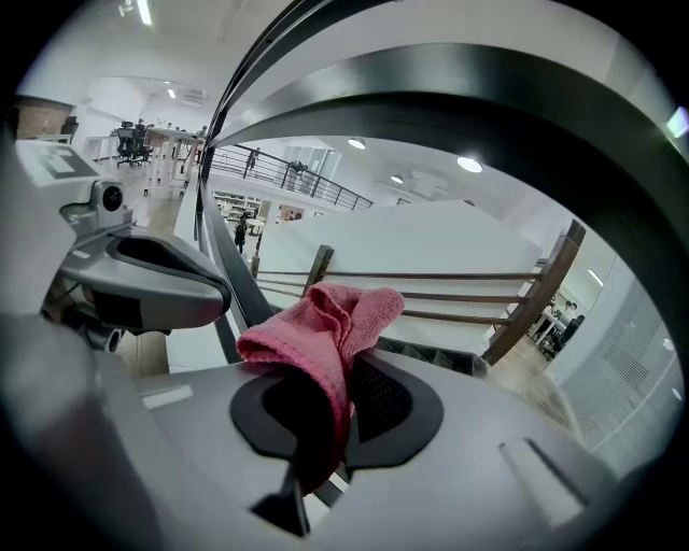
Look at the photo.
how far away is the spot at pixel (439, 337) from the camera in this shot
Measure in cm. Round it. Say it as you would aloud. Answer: one hundred seventeen centimetres
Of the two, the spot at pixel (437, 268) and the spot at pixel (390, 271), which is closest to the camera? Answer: the spot at pixel (437, 268)
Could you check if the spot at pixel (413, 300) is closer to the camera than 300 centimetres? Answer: yes
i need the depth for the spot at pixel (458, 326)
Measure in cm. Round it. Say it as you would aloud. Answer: one hundred eleven centimetres
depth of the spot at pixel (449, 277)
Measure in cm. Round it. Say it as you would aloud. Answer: one hundred nineteen centimetres
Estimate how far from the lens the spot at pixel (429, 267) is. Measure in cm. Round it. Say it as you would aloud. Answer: one hundred twenty-nine centimetres
